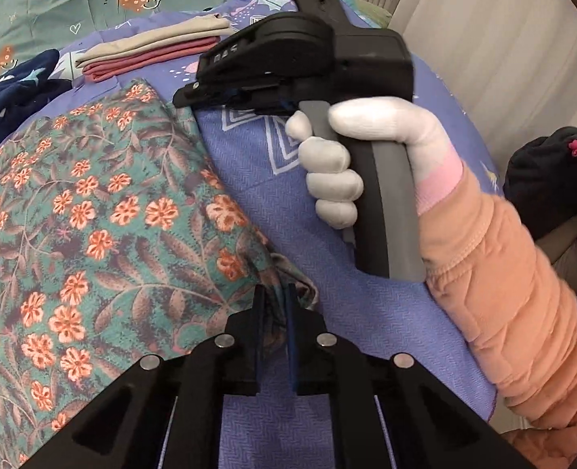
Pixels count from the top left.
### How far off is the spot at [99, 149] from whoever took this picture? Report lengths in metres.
0.14 m.

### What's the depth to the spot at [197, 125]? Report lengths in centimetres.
18 cm.

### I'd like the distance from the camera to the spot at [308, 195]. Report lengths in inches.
7 in.

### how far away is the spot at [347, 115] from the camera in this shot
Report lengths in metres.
0.10 m.

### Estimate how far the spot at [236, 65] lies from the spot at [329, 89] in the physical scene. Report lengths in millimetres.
50 mm.

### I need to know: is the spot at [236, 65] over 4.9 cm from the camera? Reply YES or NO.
YES.

